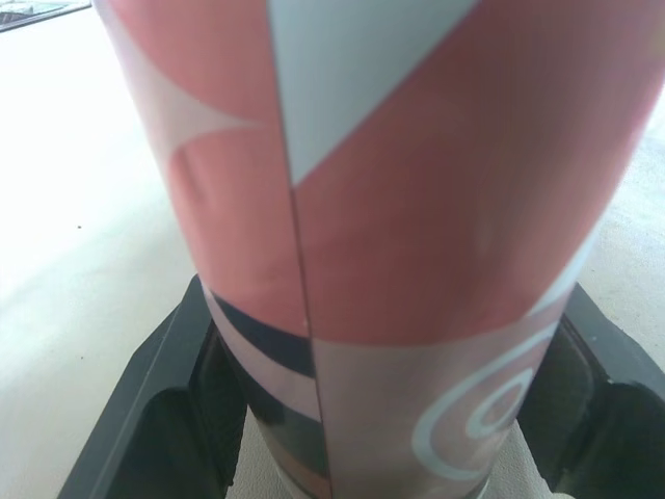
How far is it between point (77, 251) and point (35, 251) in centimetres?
1.5

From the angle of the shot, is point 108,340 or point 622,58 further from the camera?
point 108,340

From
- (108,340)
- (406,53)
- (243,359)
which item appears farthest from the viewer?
(108,340)

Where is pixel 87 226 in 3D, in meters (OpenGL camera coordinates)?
(-0.090, 0.008, -0.149)

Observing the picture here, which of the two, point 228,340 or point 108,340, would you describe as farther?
point 108,340

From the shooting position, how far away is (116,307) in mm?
115

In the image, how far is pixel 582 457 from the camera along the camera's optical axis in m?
0.062

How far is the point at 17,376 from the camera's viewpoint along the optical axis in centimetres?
9.8

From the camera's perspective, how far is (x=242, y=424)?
0.074 metres

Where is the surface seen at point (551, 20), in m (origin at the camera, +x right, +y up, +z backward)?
(0.020, 0.021, -0.037)

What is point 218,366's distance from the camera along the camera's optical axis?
0.213 feet

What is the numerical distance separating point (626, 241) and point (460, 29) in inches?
4.65

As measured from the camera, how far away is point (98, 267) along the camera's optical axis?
0.425 ft

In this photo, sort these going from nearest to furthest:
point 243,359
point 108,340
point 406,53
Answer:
point 406,53
point 243,359
point 108,340

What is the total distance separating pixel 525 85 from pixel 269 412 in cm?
5.5

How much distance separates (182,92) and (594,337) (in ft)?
0.218

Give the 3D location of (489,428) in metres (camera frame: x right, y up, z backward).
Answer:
(0.024, -0.028, -0.062)

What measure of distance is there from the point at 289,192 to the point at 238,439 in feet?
0.158

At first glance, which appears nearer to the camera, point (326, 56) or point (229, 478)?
point (326, 56)

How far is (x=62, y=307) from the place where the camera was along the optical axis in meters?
0.116

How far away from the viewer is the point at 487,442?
0.064 metres

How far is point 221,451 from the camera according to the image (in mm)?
66
